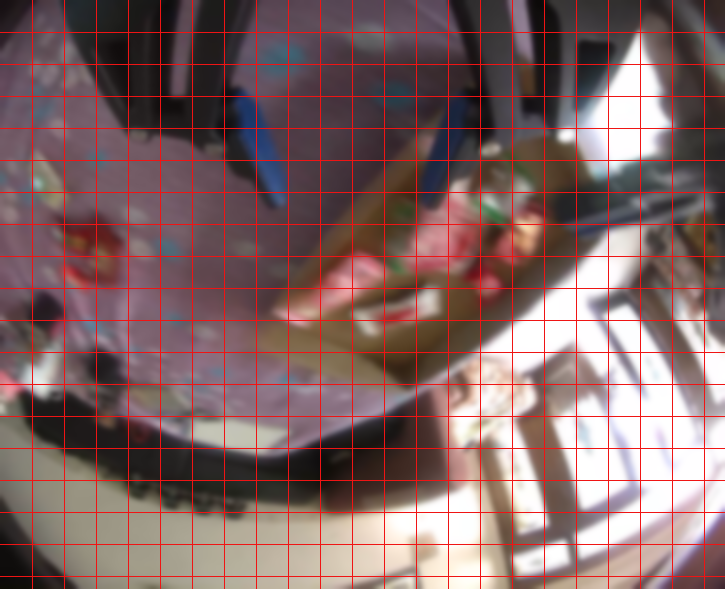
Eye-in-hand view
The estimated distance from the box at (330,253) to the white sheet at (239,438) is 51.4 centimetres.
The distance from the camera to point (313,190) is 18.7 centimetres.
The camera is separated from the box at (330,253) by 22.0 centimetres.
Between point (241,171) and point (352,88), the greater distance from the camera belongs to point (352,88).
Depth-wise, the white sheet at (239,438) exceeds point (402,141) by 32.5 centimetres.
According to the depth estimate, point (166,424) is 43.5 centimetres from the camera.
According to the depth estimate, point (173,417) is 41.5 centimetres from the camera.
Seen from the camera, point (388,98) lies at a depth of 14.9 centimetres.
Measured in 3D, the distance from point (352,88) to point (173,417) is 60.0 centimetres.
